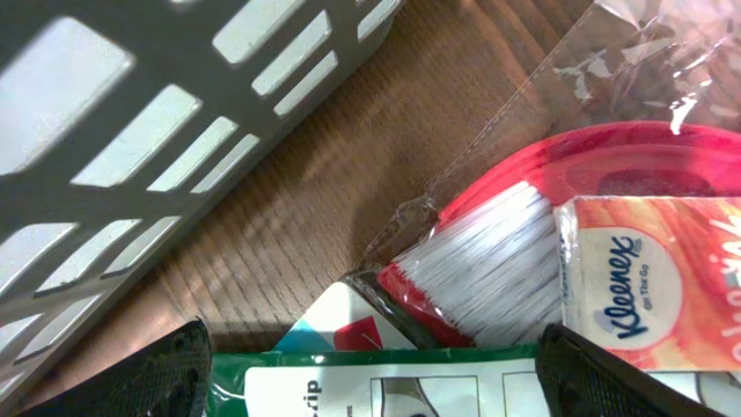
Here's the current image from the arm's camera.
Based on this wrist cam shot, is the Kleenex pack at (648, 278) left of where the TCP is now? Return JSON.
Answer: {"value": false}
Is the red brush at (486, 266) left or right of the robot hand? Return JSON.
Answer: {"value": "right"}
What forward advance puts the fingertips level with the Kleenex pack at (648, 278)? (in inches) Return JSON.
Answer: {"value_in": 0.9}
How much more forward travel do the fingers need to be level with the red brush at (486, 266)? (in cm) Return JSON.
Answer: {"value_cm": 5.8}
